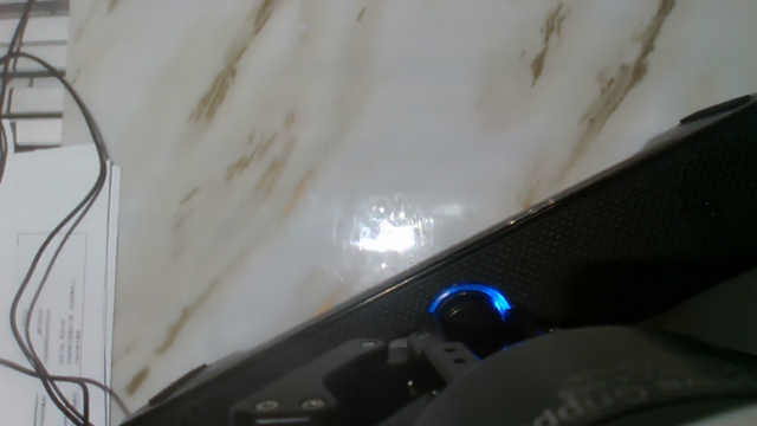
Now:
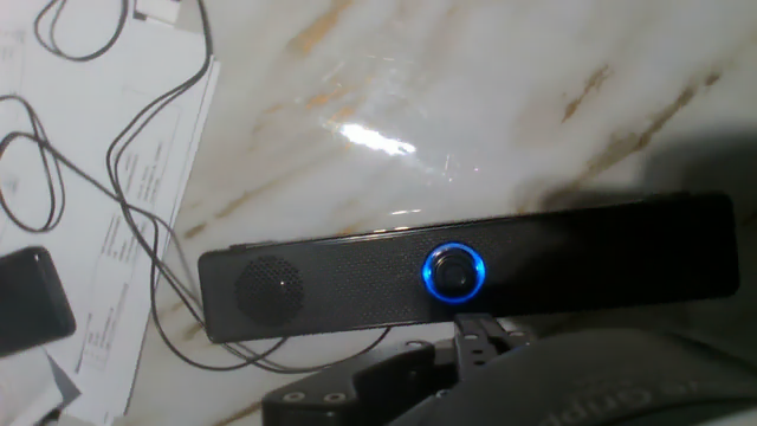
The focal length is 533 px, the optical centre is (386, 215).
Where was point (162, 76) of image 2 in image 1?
[57, 205]
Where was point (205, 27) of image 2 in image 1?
[93, 133]
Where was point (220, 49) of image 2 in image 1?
[115, 151]
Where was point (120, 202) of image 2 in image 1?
[40, 378]
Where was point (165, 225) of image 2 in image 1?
[99, 386]
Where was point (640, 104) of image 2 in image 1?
[616, 30]
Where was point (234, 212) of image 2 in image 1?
[179, 338]
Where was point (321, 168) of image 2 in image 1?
[268, 244]
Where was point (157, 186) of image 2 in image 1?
[80, 340]
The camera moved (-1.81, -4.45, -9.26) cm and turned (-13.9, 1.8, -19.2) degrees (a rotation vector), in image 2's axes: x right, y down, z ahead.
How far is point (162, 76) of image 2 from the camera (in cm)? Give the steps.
In image 1: (57, 205)
Lens distortion: small
Corrected for the turn = (57, 205) rotated by (13.9, -1.8, 19.2) degrees = (58, -49)
Shift in y = -49 - 76 = -125 px
Pixels from centre = -49 - 215 = -264 px
Depth = (focal length * move down - pixels from centre * move ahead) / shift = (533 * (-4.45) - (-264) * (-9.26)) / (-125) = (-2371.85 - 2444.64) / (-125) = -4816.49 / (-125) = 38.5 cm
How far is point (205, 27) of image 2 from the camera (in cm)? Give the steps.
In image 1: (93, 133)
Lens distortion: small
Corrected for the turn = (93, 133) rotated by (13.9, -1.8, 19.2) degrees = (113, -117)
Shift in y = -117 - 27 = -144 px
Pixels from centre = -117 - 215 = -332 px
Depth = (focal length * move down - pixels from centre * move ahead) / shift = (533 * (-4.45) - (-332) * (-9.26)) / (-144) = (-2371.85 - 3074.32) / (-144) = -5446.17 / (-144) = 37.8 cm
